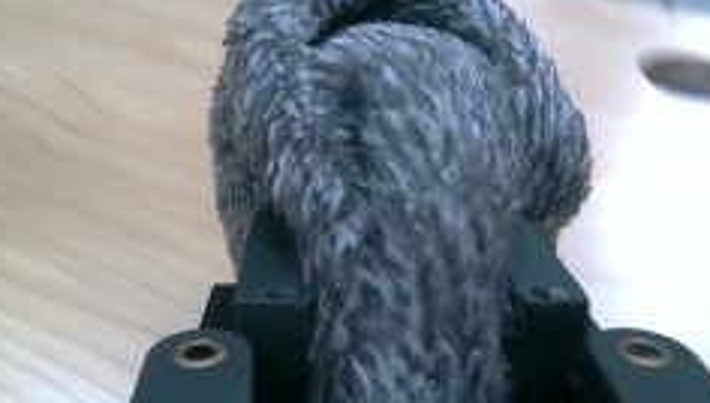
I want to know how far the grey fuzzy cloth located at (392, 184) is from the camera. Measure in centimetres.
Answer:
Around 8.0 cm.
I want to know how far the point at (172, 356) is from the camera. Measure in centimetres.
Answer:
That's 7.0 cm.
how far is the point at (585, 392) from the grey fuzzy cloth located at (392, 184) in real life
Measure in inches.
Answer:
Just about 1.3 in.
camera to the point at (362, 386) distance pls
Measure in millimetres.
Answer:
About 71 mm from the camera.
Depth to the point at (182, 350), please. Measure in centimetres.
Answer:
I'd say 7.2 cm.
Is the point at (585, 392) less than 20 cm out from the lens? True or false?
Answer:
True
